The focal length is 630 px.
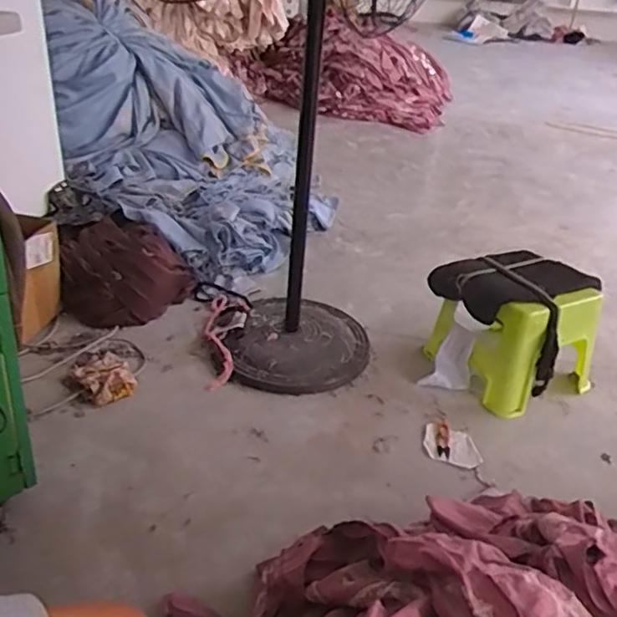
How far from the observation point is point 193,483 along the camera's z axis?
117.8 cm

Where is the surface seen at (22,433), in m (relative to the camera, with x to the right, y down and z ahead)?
(-0.455, 0.199, 0.995)

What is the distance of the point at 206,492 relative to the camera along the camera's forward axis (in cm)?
116.5

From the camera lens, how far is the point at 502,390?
1.411m

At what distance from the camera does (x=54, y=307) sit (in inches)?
61.60

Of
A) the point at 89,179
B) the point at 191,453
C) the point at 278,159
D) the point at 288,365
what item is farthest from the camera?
the point at 278,159

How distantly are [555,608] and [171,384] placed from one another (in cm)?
101.1

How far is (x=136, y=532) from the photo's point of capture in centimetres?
107.8

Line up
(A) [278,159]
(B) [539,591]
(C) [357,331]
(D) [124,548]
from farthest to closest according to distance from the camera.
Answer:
(A) [278,159] > (C) [357,331] > (D) [124,548] > (B) [539,591]

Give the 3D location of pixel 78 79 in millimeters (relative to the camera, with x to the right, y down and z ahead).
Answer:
(-664, -659, 1803)

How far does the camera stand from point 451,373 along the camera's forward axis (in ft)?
4.807

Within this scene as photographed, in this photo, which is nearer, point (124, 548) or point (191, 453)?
point (124, 548)

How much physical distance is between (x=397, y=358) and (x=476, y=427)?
10.96 inches

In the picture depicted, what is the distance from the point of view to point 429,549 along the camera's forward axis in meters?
0.637

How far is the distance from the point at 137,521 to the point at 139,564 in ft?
0.296

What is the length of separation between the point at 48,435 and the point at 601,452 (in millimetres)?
1149

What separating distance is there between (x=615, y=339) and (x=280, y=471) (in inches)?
41.73

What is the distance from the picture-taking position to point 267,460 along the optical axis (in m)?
1.252

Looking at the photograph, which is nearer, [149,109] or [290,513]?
[290,513]

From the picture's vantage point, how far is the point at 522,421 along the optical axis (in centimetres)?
140.8

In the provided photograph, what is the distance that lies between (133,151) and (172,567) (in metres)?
1.341

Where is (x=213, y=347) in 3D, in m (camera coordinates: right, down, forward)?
(-0.231, 0.094, 1.520)

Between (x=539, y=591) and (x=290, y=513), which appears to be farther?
(x=290, y=513)
